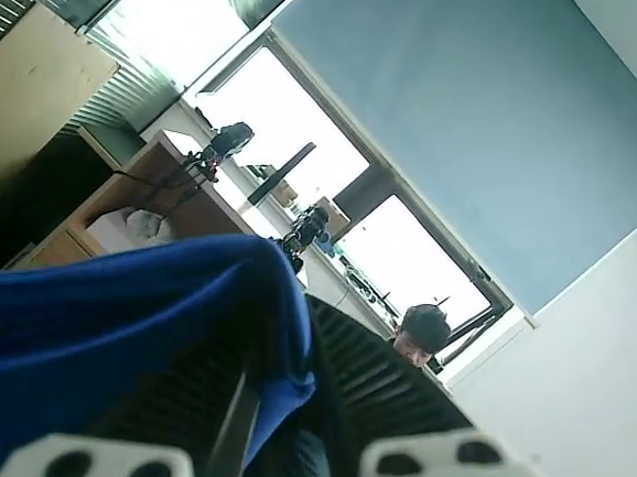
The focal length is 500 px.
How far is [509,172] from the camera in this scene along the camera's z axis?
2.359 meters

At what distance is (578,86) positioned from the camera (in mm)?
2306

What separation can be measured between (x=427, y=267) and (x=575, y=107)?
3.609ft

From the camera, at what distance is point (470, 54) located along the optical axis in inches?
90.07

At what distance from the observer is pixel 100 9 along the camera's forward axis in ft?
4.403

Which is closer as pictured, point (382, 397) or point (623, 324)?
point (382, 397)

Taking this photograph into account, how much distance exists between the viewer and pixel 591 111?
91.32 inches

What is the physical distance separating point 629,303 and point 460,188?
3.434ft

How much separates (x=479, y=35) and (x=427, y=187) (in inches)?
28.85

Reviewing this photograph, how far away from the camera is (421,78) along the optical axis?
90.78 inches

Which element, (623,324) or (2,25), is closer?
(2,25)

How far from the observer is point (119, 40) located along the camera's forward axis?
4.891 ft

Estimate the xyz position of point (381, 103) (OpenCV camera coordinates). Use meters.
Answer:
(0.298, -0.638, 2.327)

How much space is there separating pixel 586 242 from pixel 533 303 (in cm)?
38.4

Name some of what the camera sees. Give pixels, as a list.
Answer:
- blue shirt [126, 309]

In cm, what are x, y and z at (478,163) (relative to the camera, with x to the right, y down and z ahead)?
(76.3, -35.7, 235.6)

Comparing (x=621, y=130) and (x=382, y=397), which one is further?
(x=621, y=130)

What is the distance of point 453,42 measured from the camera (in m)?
2.281
